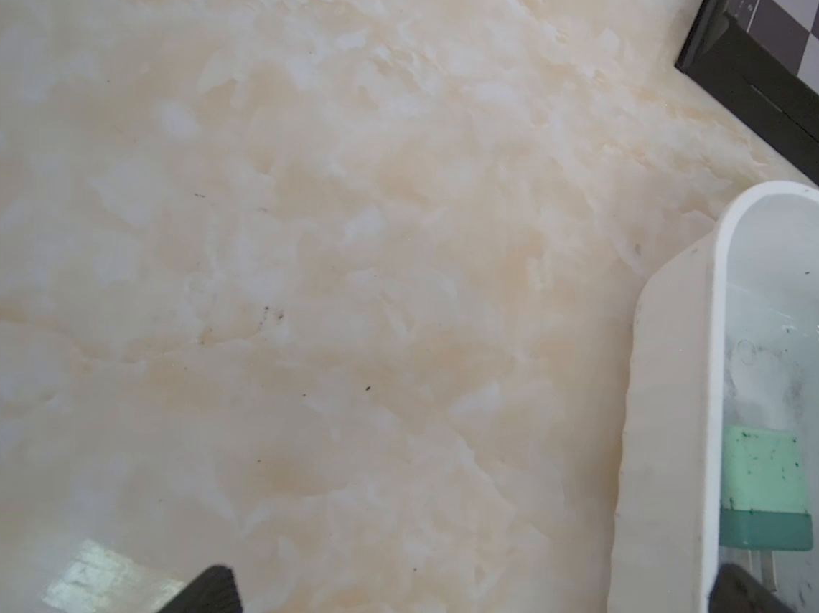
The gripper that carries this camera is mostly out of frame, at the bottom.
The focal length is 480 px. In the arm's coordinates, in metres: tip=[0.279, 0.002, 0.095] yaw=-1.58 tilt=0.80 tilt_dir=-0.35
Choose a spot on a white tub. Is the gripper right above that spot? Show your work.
White tub: at (810, 324)
Where the gripper would land: (399, 537)
Error right in the image ~ 0.208 m
Error up in the image ~ 0.090 m
Image right, in the arm's axes = (cos(yaw), sin(yaw)) = (cos(-1.58), sin(-1.58)) = (-0.009, -1.000)
Image up, in the arm's axes = (-sin(yaw), cos(yaw)) = (1.000, -0.009)
Move = error right * image right + error up * image up = 0.208 * (-0.009, -1.000) + 0.090 * (1.000, -0.009) = (0.088, -0.209) m
Target = tip + move = (0.279, 0.002) + (0.088, -0.209) = (0.367, -0.207) m
Distance to move = sqrt(0.088**2 + (-0.209)**2) = 0.227 m
Lined up (within 0.02 m)? 0.227 >= 0.02, so no
